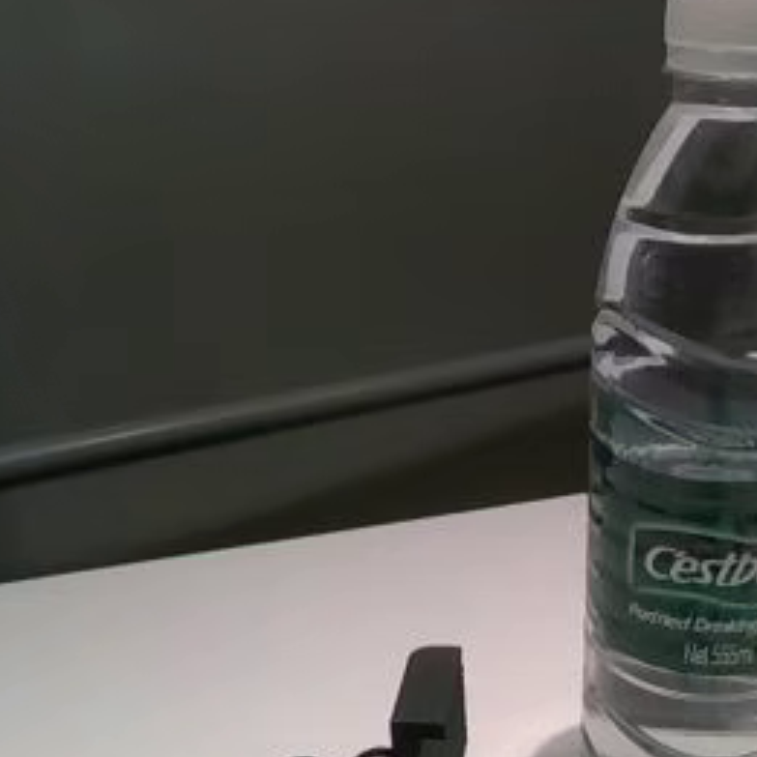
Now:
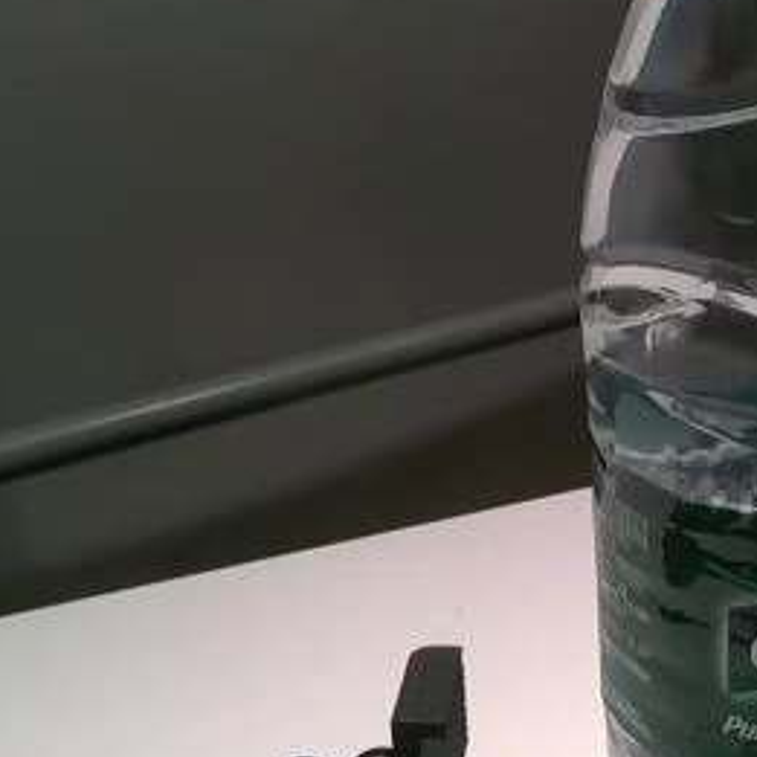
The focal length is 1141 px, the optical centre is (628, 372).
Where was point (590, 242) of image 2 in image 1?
[608, 298]
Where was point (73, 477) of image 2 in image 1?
[64, 489]
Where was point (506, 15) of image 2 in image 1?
[483, 106]
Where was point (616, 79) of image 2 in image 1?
[629, 202]
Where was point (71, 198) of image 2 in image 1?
[90, 240]
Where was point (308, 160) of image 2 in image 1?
[301, 220]
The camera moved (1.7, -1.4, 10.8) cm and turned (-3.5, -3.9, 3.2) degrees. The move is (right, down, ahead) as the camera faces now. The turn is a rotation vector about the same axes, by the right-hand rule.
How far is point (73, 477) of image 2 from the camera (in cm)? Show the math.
Same point in image 1: (64, 489)
Lens distortion: small
Corrected for the turn = (64, 489) rotated by (3.5, 3.9, -3.2) degrees = (165, 445)
Parallax in x = 165 - 73 = 92 px
Pixels from centre = 165 - 628 = -463 px
Depth = (focal length * move right - pixels from centre * move ahead) / parallax = (1141 * 1.7 - (-463) * 10.8) / 92 = (1939.7 - (-5000.4)) / 92 = 6940.1 / 92 = 75.4 cm
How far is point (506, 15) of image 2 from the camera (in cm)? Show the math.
Same point in image 1: (483, 106)
Lens distortion: small
Corrected for the turn = (483, 106) rotated by (3.5, 3.9, -3.2) degrees = (543, 40)
Parallax in x = 543 - 506 = 37 px
Pixels from centre = 543 - 628 = -85 px
Depth = (focal length * move right - pixels from centre * move ahead) / parallax = (1141 * 1.7 - (-85) * 10.8) / 37 = (1939.7 - (-918)) / 37 = 2857.7 / 37 = 77.2 cm
